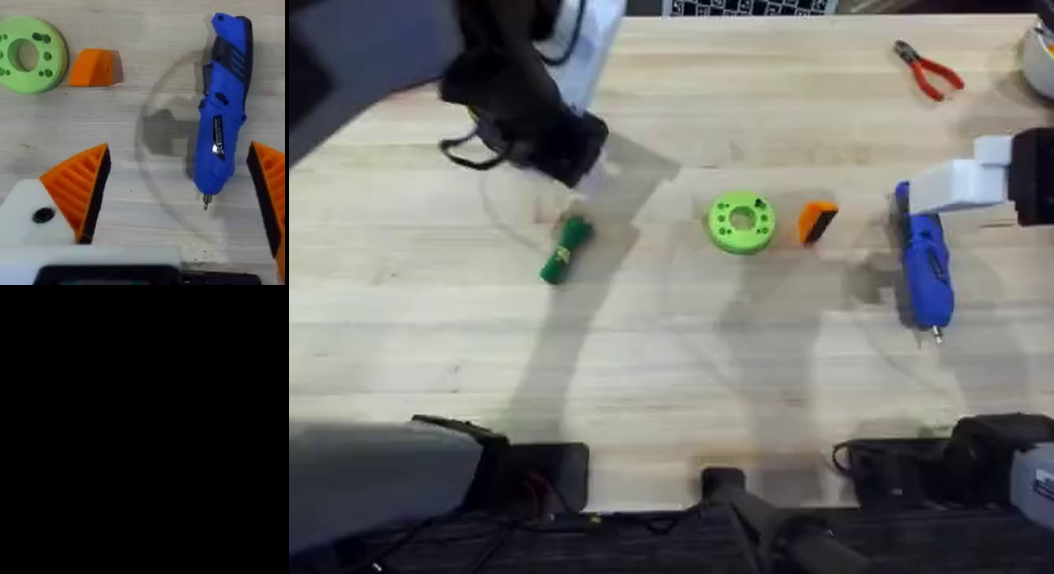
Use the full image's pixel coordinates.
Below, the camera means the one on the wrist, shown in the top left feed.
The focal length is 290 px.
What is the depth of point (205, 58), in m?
0.35
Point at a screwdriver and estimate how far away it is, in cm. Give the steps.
Location: (222, 111)
Edges: (213, 194), (234, 15)
Apparent size = √((234 - 213)² + (194 - 15)²) = 180 px
Physical size ≈ 19.9 cm
Distance from the camera = focal length · physical size / apparent size = 290 · 19.9 / 180 = 32.1 cm
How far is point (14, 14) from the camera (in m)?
0.35
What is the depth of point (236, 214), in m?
0.38
